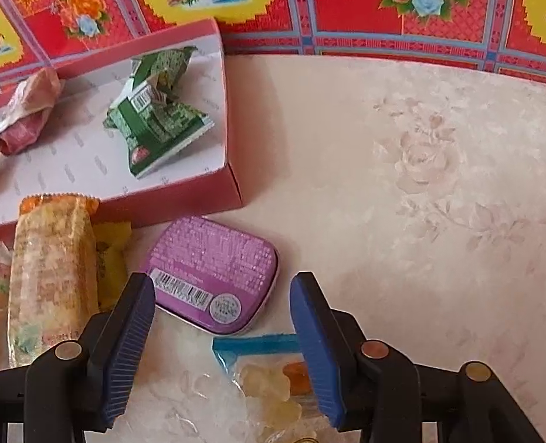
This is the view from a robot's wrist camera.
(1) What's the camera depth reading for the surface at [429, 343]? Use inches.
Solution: approximately 5.4 inches
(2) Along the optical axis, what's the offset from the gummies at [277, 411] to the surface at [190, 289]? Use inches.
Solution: approximately 1.0 inches
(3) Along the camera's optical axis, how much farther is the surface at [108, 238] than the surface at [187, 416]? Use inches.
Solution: approximately 1.5 inches
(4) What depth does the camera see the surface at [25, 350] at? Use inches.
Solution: approximately 4.5 inches
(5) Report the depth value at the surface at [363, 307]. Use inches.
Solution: approximately 5.9 inches
